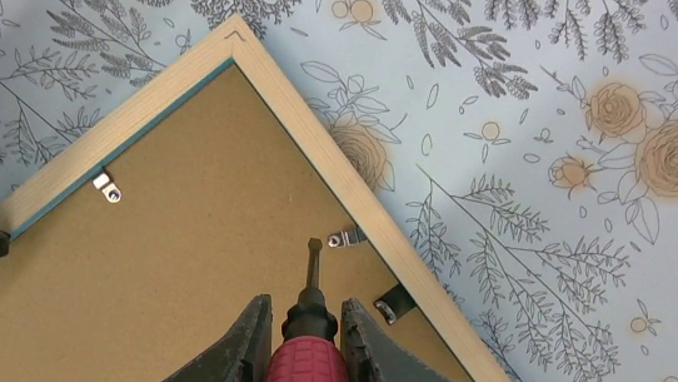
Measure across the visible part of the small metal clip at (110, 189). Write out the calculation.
True size ~ 1.5 cm
Edge pixels: (98, 176), (119, 199)
Size in pixels = sqrt((119 - 98)**2 + (199 - 176)**2) = 31 px
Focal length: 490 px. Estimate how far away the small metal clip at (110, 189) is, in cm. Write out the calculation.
Distance = focal length * true size / size in pixels = 490 * 1.5 / 31 = 23.7 cm
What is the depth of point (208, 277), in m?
0.250
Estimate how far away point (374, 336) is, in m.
0.110
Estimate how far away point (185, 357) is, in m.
0.254
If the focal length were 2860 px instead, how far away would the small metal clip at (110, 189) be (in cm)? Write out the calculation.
Distance = focal length * true size / size in pixels = 2860 * 1.5 / 31 = 138.4 cm
